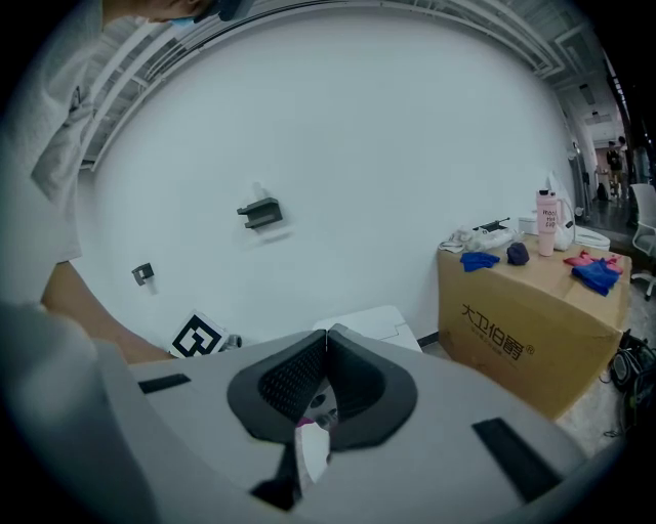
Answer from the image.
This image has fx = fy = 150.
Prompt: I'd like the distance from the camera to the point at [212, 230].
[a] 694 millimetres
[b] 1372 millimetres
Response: [a] 694 millimetres

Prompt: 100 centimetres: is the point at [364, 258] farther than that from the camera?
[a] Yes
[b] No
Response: [b] No

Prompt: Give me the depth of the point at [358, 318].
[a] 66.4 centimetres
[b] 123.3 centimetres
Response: [a] 66.4 centimetres

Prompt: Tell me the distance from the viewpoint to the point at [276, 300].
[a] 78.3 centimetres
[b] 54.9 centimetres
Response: [a] 78.3 centimetres

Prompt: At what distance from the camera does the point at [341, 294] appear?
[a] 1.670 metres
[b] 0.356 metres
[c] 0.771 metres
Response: [c] 0.771 metres

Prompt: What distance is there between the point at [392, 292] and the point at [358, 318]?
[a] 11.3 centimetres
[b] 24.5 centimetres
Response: [b] 24.5 centimetres

